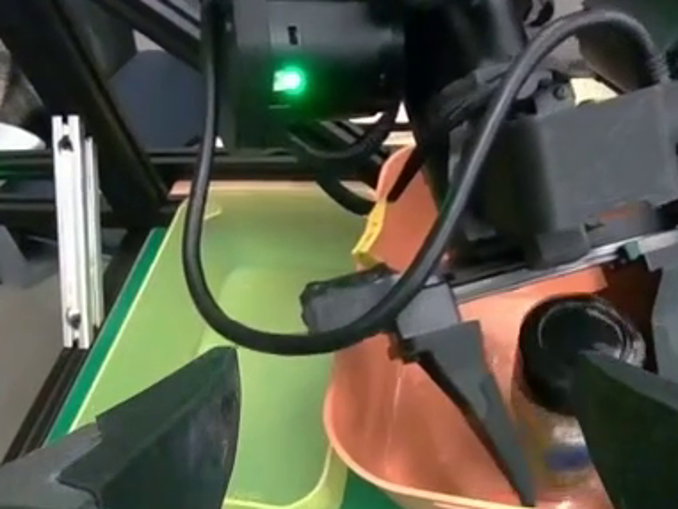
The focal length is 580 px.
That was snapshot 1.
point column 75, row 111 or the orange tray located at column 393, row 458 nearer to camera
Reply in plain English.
The orange tray located at column 393, row 458 is the nearer one.

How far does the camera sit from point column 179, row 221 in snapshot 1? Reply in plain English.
I'd estimate 36.1 cm.

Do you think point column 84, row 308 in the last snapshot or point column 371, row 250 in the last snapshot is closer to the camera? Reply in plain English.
It looks like point column 371, row 250 in the last snapshot is nearer.

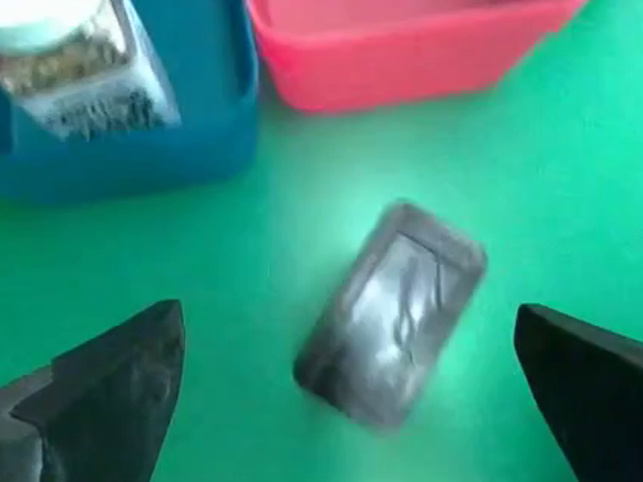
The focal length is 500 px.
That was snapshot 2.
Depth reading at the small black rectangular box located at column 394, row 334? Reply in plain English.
It's roughly 13.0 cm from the lens.

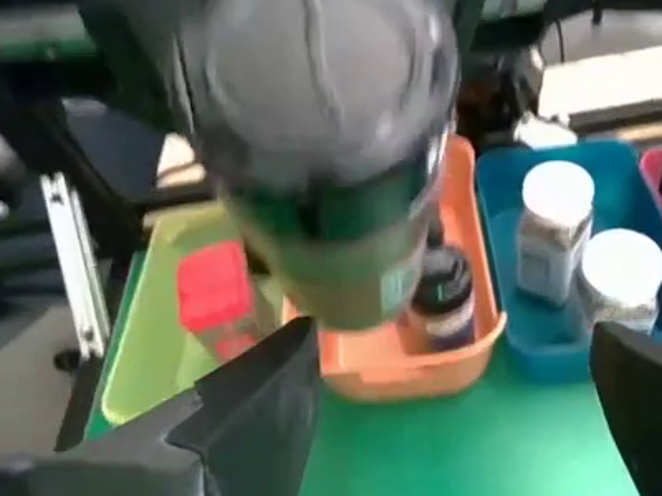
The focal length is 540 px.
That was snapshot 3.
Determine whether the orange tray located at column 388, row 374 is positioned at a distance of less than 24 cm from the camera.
Nope

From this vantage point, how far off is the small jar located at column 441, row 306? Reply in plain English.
Looks like 32.1 cm.

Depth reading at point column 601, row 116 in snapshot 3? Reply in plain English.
Around 51.3 cm.

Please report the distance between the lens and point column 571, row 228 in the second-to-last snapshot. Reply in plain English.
Approximately 22.5 cm.

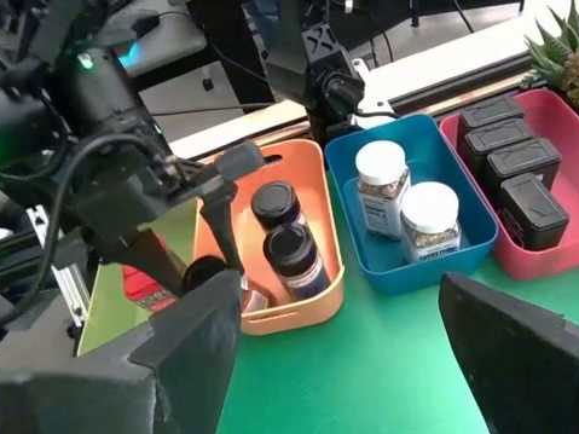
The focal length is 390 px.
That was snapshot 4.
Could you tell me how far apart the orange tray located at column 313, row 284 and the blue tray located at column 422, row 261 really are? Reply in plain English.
Looks like 9.9 cm.

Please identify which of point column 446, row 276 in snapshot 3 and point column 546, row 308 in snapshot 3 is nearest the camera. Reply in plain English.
The nearer one is point column 446, row 276 in snapshot 3.

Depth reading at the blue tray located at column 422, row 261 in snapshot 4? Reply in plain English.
34.5 cm, roughly.

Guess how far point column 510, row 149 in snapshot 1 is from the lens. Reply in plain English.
16.6 cm, roughly.

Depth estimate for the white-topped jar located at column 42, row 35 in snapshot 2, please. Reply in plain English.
Somewhere near 12.4 cm.

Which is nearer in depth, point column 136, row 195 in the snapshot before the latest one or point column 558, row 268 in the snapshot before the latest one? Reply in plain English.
The closer one is point column 558, row 268 in the snapshot before the latest one.

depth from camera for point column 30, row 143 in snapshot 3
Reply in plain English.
Its depth is about 44.9 cm.

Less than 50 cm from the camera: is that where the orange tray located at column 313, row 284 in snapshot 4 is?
Yep

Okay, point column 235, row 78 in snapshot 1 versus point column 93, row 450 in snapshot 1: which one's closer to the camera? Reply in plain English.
point column 93, row 450 in snapshot 1

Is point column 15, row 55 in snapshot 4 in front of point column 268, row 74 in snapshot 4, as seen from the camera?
Yep

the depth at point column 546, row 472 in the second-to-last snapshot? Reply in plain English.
About 33.1 cm from the camera.

